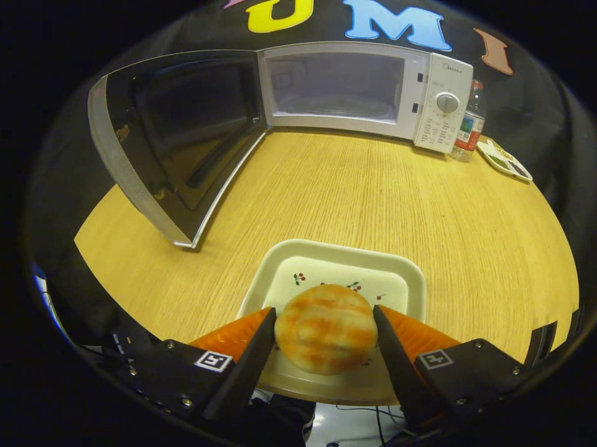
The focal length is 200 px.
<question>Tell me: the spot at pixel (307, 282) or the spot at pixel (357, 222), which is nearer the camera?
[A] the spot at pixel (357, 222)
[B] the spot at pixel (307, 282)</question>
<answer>B</answer>
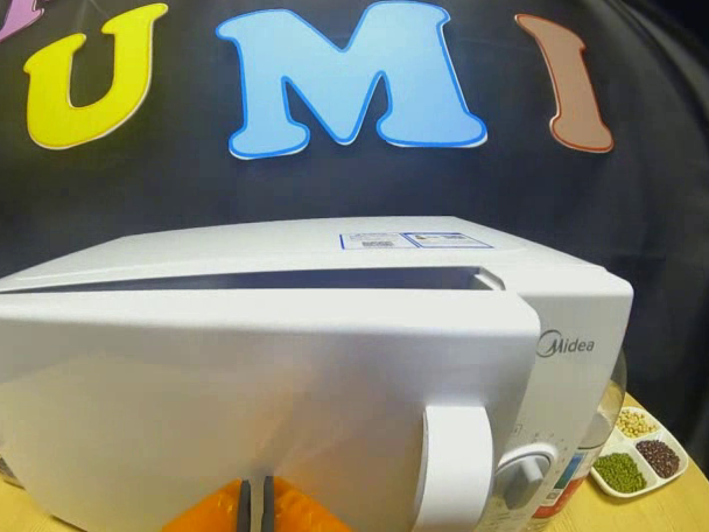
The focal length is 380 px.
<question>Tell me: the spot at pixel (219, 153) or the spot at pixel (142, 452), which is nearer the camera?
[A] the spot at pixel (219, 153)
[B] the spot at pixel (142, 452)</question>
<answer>B</answer>
